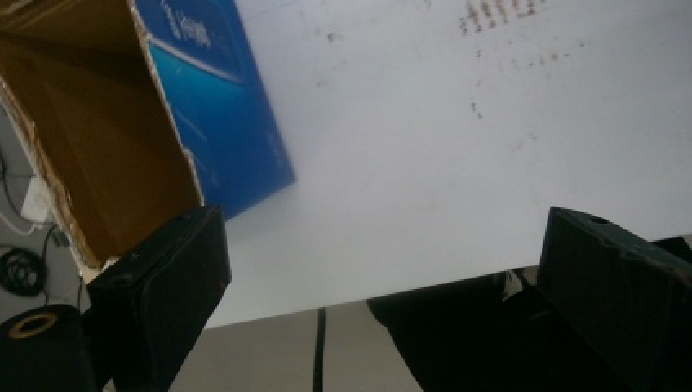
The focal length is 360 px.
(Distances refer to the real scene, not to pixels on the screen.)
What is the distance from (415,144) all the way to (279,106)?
0.135 m

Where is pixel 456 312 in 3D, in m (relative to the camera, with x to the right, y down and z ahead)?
(0.130, 0.137, 0.418)

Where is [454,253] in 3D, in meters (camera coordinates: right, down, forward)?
(0.108, 0.057, 0.353)

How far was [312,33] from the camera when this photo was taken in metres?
0.325

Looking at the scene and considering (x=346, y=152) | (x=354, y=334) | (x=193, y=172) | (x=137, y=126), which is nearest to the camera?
(x=193, y=172)

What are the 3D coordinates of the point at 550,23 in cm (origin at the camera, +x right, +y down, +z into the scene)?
(17.2, -14.6, 29.6)

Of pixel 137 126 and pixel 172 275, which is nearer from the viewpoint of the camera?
pixel 172 275

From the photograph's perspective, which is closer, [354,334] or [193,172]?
[193,172]

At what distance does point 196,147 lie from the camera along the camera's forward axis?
0.203 metres

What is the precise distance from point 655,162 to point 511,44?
164 mm

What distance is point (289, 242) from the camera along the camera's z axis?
1.228ft

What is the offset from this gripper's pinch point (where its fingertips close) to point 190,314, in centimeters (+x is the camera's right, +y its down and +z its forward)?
(-4.4, 1.8, -3.7)

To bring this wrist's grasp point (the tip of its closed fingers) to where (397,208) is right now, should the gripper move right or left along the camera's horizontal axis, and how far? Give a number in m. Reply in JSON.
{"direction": "right", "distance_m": 0.041}

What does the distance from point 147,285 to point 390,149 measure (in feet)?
0.965

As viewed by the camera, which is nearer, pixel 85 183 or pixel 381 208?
pixel 85 183

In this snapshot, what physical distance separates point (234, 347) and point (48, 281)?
2.366 ft

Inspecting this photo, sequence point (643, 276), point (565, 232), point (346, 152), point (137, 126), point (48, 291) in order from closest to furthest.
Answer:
point (643, 276), point (565, 232), point (137, 126), point (346, 152), point (48, 291)

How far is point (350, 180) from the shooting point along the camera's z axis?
35.1 centimetres

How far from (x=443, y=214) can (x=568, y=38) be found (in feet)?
0.605

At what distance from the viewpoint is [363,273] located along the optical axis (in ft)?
1.217

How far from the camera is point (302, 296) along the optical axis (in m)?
0.387

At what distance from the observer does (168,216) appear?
29.9cm

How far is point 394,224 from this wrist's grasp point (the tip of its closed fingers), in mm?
245

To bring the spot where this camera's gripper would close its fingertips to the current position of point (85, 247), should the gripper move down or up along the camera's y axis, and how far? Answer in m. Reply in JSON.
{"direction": "down", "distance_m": 0.024}

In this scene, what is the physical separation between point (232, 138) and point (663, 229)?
0.382 m

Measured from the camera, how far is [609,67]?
29.7 centimetres

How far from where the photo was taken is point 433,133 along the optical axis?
329 millimetres
